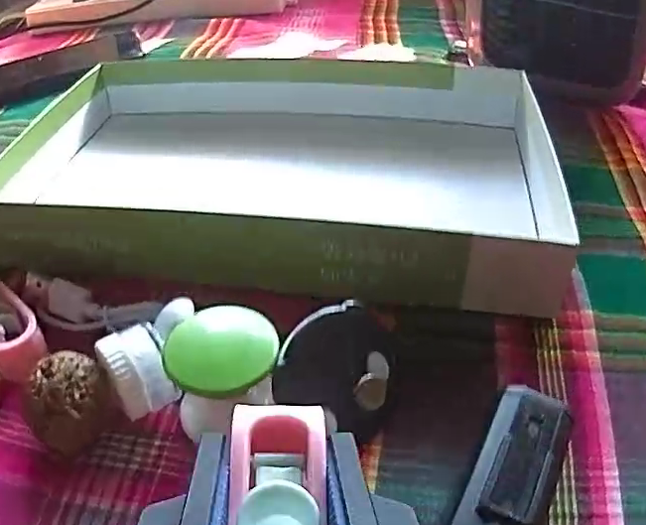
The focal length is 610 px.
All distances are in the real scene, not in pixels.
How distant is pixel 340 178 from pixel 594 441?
0.538 ft

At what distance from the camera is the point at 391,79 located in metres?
0.311

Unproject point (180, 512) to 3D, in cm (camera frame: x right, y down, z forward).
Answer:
(-2.2, 3.9, 8.8)

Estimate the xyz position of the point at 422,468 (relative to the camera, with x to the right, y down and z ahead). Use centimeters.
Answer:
(3.0, 5.9, 16.9)

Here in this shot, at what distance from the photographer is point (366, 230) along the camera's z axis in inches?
7.78

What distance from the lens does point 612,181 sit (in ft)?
0.940

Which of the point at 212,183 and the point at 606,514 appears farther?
the point at 212,183

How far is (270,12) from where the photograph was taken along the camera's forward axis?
49.7cm

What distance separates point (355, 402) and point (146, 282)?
0.106m

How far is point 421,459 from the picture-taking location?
172mm

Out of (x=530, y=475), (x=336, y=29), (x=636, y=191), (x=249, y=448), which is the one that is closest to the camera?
(x=249, y=448)

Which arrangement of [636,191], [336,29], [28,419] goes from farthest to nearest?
[336,29] → [636,191] → [28,419]

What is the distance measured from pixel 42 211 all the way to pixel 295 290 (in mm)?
101

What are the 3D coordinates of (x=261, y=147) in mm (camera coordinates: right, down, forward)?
(-31, -59, 307)

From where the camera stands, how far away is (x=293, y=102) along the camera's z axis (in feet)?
1.074

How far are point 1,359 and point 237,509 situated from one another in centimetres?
12.9

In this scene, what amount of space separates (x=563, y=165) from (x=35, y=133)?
26.5cm

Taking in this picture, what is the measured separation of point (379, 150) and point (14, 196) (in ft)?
0.585

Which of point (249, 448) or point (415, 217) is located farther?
point (415, 217)

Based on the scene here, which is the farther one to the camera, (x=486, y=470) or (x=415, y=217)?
(x=415, y=217)

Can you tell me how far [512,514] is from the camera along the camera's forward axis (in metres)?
0.134

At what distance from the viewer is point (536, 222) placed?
249mm

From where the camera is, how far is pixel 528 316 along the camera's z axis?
0.692 feet
